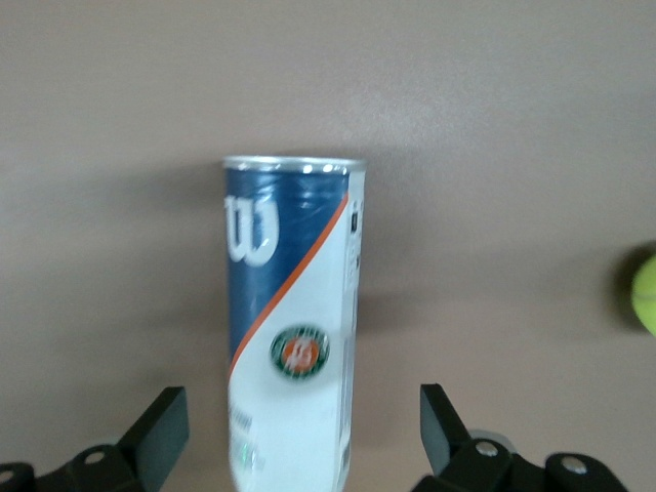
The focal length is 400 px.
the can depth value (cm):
20.3
